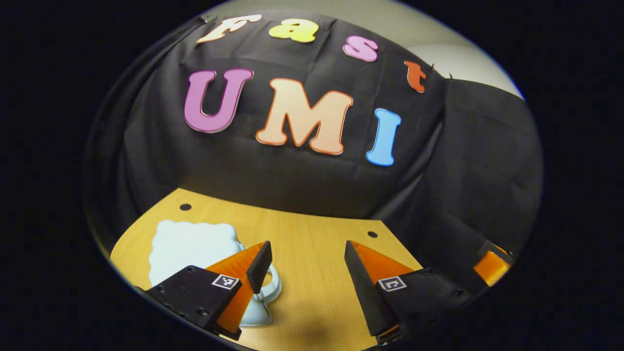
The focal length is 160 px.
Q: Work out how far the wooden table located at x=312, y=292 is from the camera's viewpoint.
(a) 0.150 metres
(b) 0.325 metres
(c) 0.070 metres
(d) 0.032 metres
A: (b) 0.325 metres
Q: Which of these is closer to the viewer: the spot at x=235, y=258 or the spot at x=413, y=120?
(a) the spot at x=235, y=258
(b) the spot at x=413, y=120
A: (a) the spot at x=235, y=258
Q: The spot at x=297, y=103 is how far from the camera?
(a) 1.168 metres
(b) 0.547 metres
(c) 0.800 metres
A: (b) 0.547 metres
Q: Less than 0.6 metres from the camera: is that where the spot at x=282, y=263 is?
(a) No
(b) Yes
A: (b) Yes
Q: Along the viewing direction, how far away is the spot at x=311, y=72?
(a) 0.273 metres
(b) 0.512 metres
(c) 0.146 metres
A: (b) 0.512 metres
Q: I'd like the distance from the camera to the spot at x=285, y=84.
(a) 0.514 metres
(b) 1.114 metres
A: (a) 0.514 metres
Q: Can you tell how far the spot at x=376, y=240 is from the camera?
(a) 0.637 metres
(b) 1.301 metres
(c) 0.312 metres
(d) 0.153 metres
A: (a) 0.637 metres
